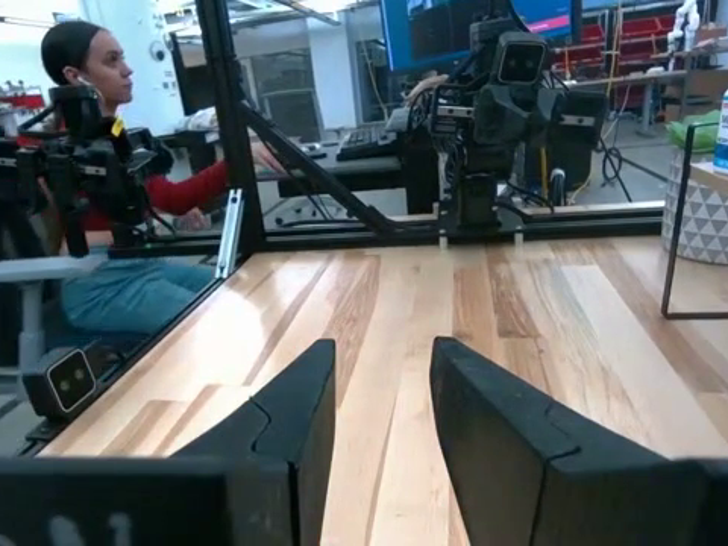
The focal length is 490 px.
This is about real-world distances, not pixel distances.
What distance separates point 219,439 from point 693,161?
22.74 inches

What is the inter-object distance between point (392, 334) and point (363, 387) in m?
0.105

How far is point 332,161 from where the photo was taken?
149.7 centimetres

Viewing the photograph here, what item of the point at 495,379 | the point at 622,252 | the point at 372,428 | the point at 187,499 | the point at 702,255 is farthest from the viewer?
the point at 622,252

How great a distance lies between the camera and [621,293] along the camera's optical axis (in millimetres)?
588

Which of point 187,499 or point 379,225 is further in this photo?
point 379,225

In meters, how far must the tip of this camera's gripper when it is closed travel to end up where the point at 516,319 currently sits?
0.478

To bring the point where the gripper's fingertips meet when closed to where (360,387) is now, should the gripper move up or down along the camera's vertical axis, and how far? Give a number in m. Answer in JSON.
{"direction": "down", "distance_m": 0.090}

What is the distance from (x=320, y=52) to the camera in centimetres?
442.5

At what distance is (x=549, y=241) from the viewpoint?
768mm

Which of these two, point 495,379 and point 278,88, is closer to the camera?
point 495,379

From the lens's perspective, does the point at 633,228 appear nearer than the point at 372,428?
No

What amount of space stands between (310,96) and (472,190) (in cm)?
409.1

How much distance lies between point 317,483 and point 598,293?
1.934 ft

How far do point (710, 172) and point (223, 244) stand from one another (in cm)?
67.0

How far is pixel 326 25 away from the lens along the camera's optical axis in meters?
4.385

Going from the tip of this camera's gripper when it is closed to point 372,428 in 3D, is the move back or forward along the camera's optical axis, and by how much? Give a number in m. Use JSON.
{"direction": "forward", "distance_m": 0.304}

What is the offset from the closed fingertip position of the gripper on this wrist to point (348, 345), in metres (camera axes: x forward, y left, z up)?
(0.436, 0.023, -0.061)

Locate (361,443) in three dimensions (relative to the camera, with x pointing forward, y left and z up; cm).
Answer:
(39.7, 0.3, -13.8)

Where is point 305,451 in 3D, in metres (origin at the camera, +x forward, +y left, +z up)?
(0.065, 0.008, -0.024)

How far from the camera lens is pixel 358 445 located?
1.298ft

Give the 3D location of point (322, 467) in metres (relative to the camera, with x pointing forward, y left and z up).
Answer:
(0.084, 0.007, -0.033)

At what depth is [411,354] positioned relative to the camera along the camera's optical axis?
0.515 metres

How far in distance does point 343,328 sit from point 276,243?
1.205 feet

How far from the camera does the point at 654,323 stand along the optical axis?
1.700 feet

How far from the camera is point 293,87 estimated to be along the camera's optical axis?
445.9cm

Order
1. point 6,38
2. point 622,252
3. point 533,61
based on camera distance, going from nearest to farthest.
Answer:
point 533,61 < point 622,252 < point 6,38
